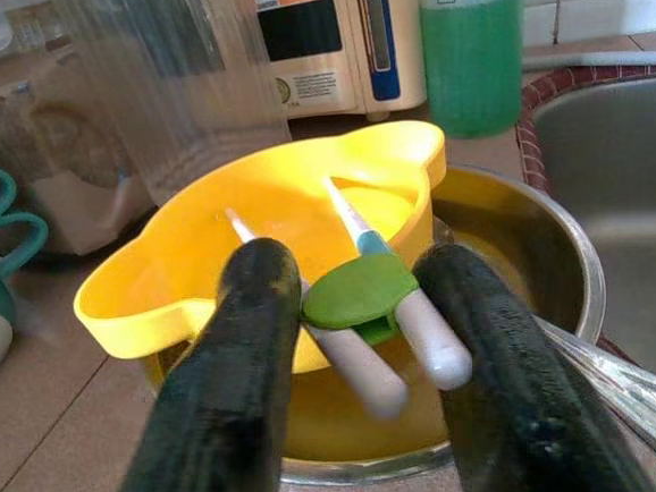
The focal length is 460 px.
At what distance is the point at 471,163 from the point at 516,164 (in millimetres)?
25

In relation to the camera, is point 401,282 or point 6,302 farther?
point 6,302

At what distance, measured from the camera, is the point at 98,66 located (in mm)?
224

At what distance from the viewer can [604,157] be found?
0.362 m

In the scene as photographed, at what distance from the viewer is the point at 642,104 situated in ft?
1.122

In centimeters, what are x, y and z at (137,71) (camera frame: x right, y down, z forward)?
(-9.7, -8.9, 22.7)

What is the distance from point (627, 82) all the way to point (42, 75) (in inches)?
15.25

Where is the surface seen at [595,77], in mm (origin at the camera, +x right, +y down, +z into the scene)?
(207, -131, 345)

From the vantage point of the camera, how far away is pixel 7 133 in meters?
0.212

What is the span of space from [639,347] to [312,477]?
12.10 inches

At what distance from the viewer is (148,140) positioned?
0.818ft

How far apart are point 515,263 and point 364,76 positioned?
176 mm

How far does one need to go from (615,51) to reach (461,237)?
0.295 meters

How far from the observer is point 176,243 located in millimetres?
178

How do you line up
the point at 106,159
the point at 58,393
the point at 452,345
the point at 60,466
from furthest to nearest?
1. the point at 106,159
2. the point at 58,393
3. the point at 60,466
4. the point at 452,345

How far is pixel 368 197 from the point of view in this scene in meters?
0.190

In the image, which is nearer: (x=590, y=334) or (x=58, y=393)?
(x=590, y=334)

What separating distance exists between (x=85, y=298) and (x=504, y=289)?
0.124 metres

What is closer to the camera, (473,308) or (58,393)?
(473,308)

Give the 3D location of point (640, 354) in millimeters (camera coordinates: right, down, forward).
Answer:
(218, 76, 313)

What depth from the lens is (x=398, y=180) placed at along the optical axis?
17.6cm

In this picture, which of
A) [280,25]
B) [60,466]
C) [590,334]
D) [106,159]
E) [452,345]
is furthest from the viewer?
[280,25]

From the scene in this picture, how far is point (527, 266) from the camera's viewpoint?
0.166m
